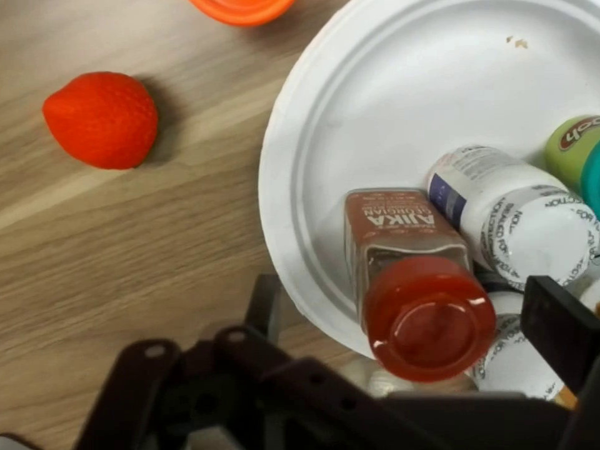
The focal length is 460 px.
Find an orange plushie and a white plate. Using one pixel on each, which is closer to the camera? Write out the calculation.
Orange plushie: pixel (102, 122), depth ≈ 19.3 cm
White plate: pixel (452, 87), depth ≈ 22.8 cm
Depths: 19.3 < 22.8
Closer: orange plushie
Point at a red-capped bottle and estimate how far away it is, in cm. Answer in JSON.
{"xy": [418, 281], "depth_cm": 14.8}
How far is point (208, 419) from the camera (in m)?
0.114
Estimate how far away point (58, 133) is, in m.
0.195
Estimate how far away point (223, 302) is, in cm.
27.3
